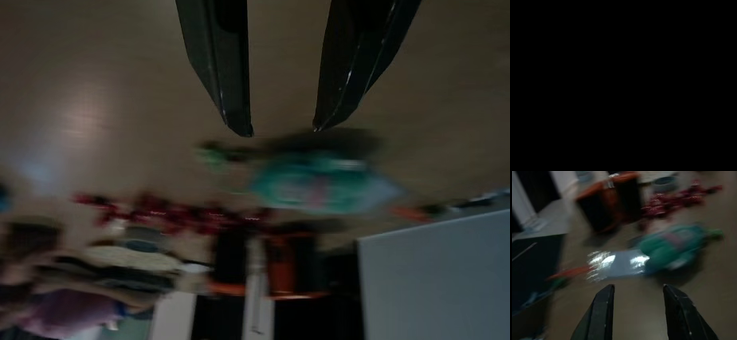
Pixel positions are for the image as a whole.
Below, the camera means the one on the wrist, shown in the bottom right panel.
Operator: For this image, determine the depth of the spot at pixel <688, 270>. Use cm.
Robot: 29.6 cm
Operator: From the camera's point of view, which is nearer: the spot at pixel <644, 334> or the spot at pixel <582, 298>?
Robot: the spot at pixel <644, 334>
Operator: Can you tell how far the plush at pixel <677, 246> is from the camera? Use cm.
Robot: 28.5 cm
Operator: Let me know the depth of the spot at pixel <625, 282>. Use cm.
Robot: 30.4 cm
Operator: Estimate how far from the lens the spot at pixel <665, 274> is. Use cm.
Robot: 29.9 cm
Operator: I'd like the distance from the camera to the spot at pixel <643, 207>. Use cm.
Robot: 49.5 cm
